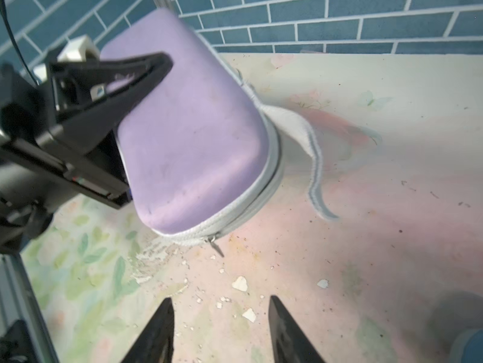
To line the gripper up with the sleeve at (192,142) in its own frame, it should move 1.3 cm left and 6.0 cm up.
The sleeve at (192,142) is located 7.5 cm from the end effector's fingertips.
